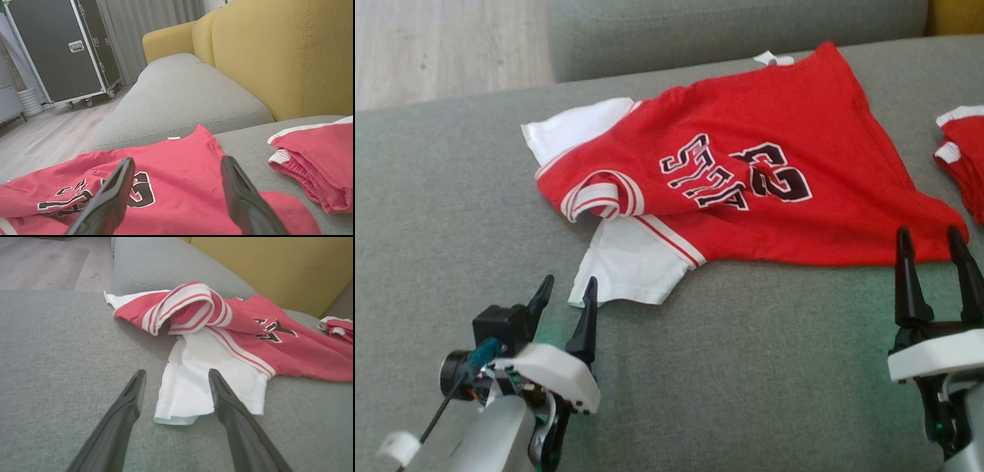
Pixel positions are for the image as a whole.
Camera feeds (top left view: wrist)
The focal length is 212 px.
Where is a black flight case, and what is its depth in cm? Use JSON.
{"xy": [61, 43], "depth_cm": 229.9}
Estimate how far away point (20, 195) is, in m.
0.25
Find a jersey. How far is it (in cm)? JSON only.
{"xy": [166, 216], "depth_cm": 21.5}
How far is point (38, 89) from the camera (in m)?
3.50
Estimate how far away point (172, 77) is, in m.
1.14
